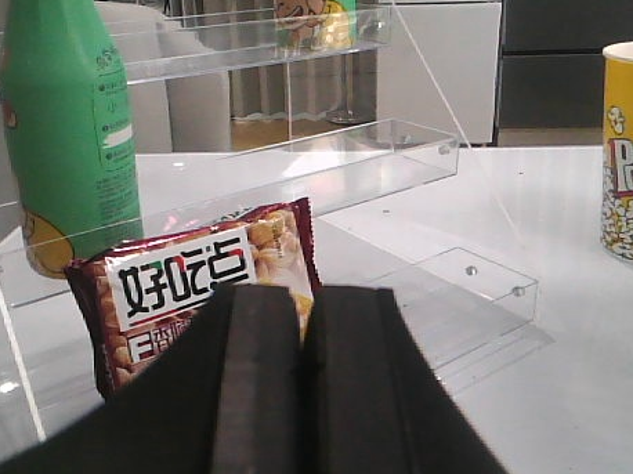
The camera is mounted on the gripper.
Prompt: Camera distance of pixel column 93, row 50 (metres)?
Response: 0.34

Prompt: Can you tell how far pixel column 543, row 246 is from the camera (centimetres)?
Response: 64

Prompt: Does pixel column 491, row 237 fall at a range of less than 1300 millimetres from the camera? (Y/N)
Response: Y

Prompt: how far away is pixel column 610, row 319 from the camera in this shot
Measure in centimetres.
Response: 52

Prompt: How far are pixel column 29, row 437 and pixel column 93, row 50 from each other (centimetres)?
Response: 24

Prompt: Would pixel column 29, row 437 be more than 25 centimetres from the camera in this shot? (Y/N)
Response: Y

